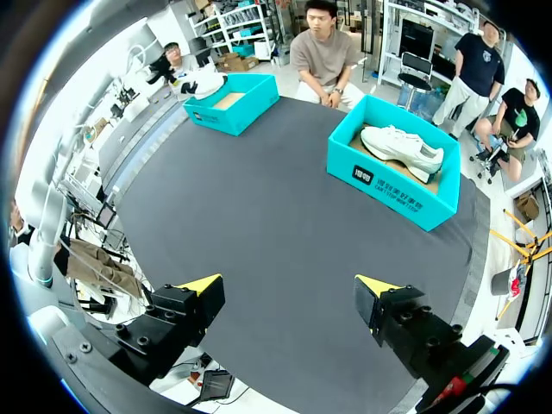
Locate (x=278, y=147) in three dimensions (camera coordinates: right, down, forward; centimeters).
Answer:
(-4.0, -23.0, 60.9)

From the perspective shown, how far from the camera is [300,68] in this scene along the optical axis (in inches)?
40.44

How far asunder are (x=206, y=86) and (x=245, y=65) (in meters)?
3.180

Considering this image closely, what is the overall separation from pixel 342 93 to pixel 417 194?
1194 millimetres

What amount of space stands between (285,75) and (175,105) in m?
2.084

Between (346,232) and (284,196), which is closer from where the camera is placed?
(346,232)

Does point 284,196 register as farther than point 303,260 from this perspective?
Yes

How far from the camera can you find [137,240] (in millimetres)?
554

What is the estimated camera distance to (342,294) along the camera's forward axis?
398 mm

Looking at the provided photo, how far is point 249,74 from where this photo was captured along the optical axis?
2.215 feet

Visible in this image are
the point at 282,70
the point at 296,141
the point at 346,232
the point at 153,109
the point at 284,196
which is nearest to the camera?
the point at 346,232

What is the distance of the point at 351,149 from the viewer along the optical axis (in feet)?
1.300

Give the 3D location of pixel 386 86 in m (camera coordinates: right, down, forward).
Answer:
(1.459, -1.886, 1.941)

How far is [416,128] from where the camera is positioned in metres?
0.459

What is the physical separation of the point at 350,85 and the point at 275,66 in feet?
7.800

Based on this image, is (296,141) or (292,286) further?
(296,141)

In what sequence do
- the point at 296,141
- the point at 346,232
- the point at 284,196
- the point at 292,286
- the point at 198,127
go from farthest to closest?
the point at 198,127, the point at 296,141, the point at 284,196, the point at 346,232, the point at 292,286

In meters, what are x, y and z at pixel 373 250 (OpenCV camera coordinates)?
(0.216, 0.099, 0.427)

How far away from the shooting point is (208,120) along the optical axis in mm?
677

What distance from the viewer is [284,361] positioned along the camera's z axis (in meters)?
0.345

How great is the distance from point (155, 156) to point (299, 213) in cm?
84.6

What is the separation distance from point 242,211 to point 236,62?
11.815 feet

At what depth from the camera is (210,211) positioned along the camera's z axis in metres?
0.543
